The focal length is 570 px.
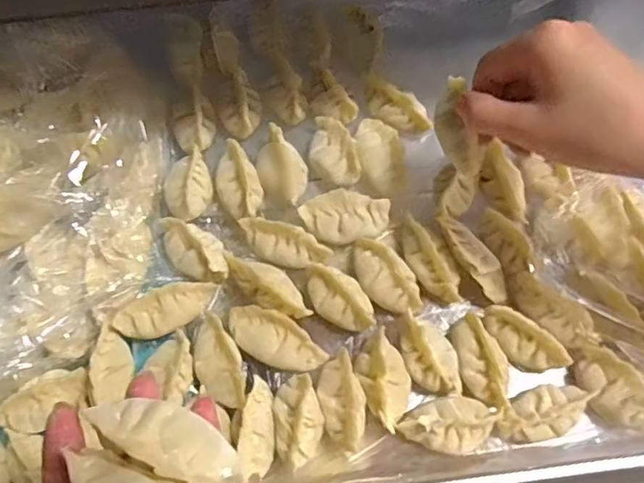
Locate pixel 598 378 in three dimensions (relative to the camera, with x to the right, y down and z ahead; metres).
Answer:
(0.165, 0.082, 0.355)

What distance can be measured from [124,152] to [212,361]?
0.495 ft

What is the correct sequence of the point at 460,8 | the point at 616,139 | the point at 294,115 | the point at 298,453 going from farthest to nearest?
1. the point at 460,8
2. the point at 294,115
3. the point at 298,453
4. the point at 616,139

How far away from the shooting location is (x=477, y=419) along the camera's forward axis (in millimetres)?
340

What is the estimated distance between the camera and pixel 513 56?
0.307 meters

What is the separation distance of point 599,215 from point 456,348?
13.3cm

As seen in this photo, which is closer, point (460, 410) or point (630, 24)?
point (460, 410)

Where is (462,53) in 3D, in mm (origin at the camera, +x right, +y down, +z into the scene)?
(113, -152, 471)

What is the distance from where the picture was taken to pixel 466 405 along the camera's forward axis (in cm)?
34.8

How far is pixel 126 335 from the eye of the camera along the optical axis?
1.154ft

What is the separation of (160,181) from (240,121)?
0.235 ft

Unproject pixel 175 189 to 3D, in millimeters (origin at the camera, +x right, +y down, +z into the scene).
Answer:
(-98, -35, 379)

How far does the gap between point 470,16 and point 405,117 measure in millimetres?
117

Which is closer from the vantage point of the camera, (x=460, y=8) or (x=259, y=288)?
(x=259, y=288)

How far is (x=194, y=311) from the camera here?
36.1 cm

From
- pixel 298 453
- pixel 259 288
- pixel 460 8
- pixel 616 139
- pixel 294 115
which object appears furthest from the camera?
pixel 460 8

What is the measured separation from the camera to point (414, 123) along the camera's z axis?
16.28 inches

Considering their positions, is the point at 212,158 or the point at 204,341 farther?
the point at 212,158

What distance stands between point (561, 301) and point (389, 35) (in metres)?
0.245

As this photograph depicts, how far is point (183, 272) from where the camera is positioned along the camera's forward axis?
14.77 inches

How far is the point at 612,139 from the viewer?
0.897ft

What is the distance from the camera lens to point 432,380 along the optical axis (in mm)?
351

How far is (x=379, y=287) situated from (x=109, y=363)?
17.6cm
